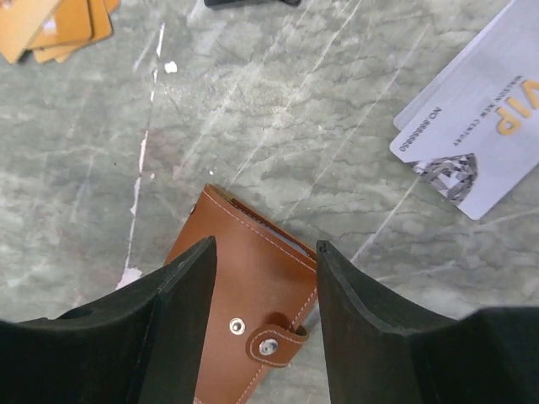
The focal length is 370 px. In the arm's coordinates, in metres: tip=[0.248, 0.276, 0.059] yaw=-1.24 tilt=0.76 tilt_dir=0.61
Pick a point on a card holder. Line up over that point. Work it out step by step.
Card holder: at (264, 286)
Going straight down, the gripper lands at: (291, 222)
Error right in the image ≈ -0.009 m
Error up in the image ≈ -0.030 m
Image right, in the arm's axes = (cos(yaw), sin(yaw)) = (cos(-1.24), sin(-1.24)) = (0.325, -0.946)
Image up, in the arm's axes = (-sin(yaw), cos(yaw)) = (0.946, 0.325)
Move = error right × image right + error up × image up = -0.009 × (0.325, -0.946) + (-0.030) × (0.946, 0.325) = (-0.031, -0.001) m
New position = tip + move = (0.248, 0.276) + (-0.031, -0.001) = (0.217, 0.275) m
Length of the move = √((-0.031)² + (-0.001)²) = 0.031 m
Lined up before the move (within 0.02 m)? 0.031 ≥ 0.02, so no
